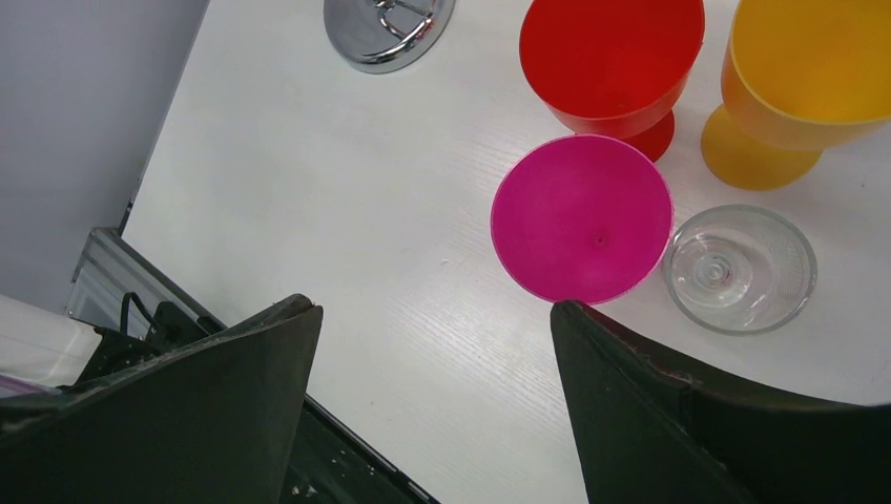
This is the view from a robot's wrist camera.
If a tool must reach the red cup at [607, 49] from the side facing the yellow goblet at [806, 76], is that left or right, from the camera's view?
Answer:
Right
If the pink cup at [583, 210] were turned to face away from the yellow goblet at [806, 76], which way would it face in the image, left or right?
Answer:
Left
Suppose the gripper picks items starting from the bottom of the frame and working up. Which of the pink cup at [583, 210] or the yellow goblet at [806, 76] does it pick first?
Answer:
The pink cup
